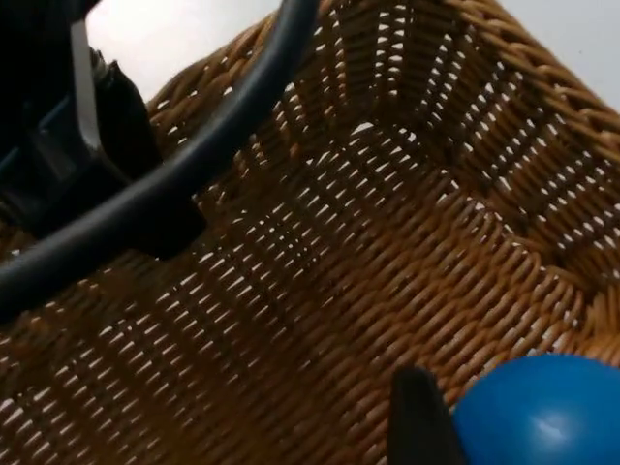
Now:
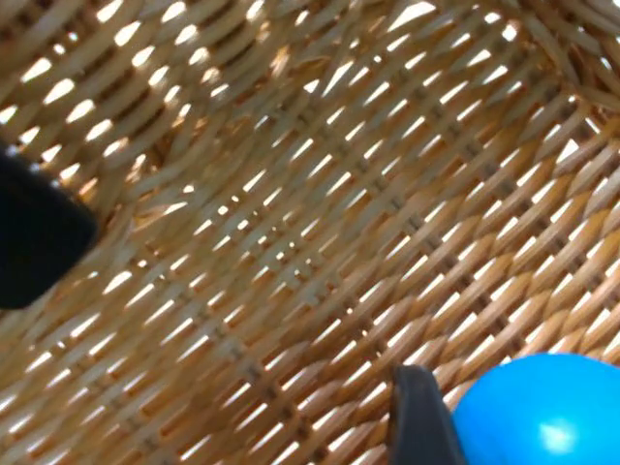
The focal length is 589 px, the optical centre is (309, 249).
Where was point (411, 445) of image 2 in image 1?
on the gripper
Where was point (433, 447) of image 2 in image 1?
on the gripper
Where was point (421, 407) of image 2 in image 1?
on the gripper
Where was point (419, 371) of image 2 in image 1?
on the gripper
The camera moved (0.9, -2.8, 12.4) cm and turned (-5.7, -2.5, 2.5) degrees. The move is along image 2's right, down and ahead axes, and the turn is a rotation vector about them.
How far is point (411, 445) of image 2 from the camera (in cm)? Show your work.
Same point in image 1: it moves with the camera, so can't triangulate
Depth ~ 8.7 cm
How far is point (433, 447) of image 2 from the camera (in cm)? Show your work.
Same point in image 1: it moves with the camera, so can't triangulate
Depth ~ 8.7 cm
